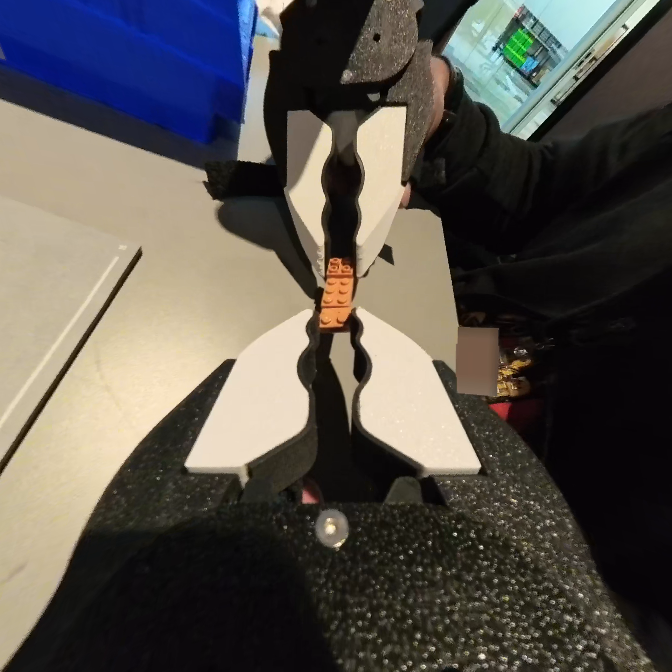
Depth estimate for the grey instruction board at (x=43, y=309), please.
4.7 in.

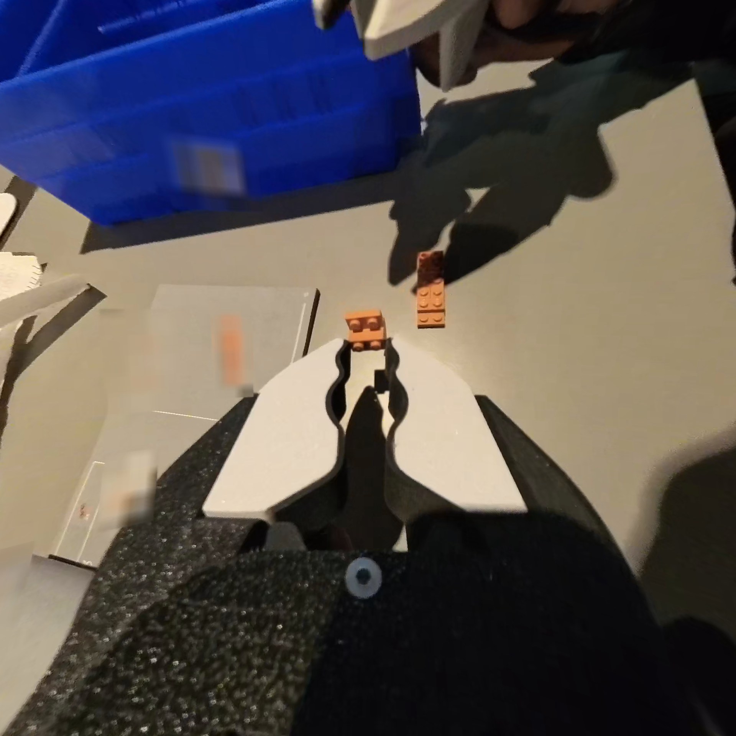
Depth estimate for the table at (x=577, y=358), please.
6.4 in.

